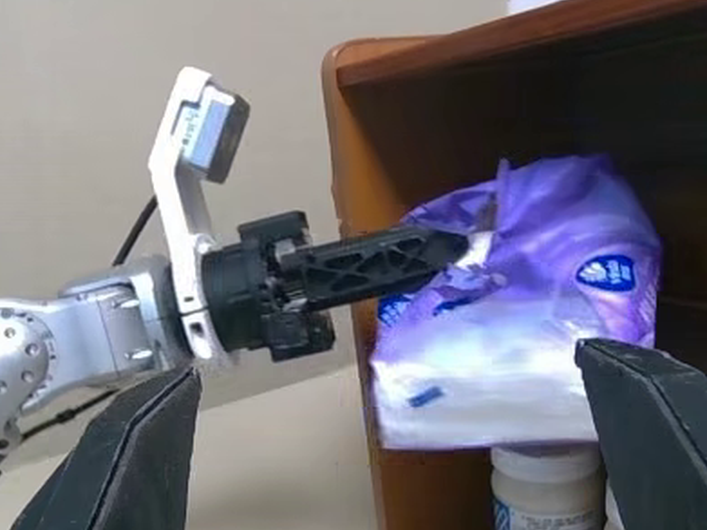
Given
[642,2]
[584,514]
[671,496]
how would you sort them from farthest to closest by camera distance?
1. [584,514]
2. [642,2]
3. [671,496]

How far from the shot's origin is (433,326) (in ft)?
0.92

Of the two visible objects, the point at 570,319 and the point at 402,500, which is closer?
the point at 570,319

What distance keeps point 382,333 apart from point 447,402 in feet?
0.15

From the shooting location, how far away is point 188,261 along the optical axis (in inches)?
11.93

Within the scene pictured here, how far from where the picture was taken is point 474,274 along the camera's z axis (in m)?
0.29

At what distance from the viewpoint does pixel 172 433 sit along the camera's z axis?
0.308ft

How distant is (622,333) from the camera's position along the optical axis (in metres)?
0.25

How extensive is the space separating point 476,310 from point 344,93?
0.14 meters

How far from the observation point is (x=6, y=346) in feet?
0.92

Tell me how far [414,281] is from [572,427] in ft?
0.28

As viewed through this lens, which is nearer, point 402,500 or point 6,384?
point 6,384

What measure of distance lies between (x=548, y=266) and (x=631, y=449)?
18.5 cm

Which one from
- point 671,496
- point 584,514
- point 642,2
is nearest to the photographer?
point 671,496

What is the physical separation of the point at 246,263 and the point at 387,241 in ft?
0.20

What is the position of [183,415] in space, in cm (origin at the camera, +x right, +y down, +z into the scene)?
(-2.4, 2.2, 10.0)

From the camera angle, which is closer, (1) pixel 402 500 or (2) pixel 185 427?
(2) pixel 185 427

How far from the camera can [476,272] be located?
0.29 m

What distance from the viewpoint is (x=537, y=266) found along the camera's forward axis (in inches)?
10.81

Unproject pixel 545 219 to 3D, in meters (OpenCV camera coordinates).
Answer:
(0.071, -0.016, 0.275)

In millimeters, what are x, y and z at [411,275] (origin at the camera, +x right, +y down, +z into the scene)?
(24, 5, 300)

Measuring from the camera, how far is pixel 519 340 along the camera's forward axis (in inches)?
10.31

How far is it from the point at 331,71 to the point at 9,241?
0.44m
